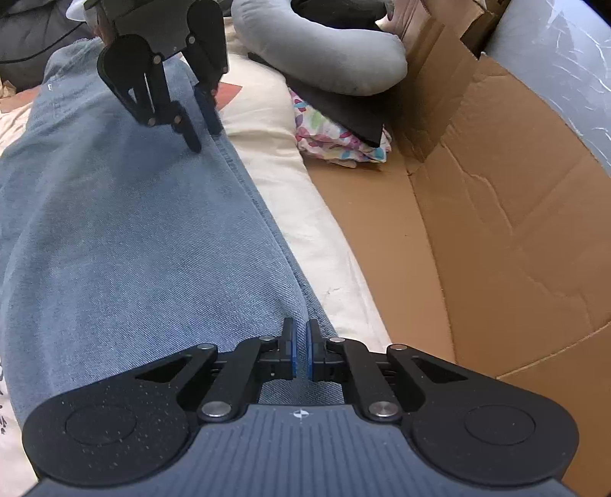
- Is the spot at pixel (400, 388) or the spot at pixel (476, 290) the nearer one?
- The spot at pixel (400, 388) is the nearer one.
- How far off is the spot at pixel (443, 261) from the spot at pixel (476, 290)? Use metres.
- Best guess: 0.070 m.
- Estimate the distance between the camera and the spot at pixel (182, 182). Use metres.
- 0.233 m, roughly.
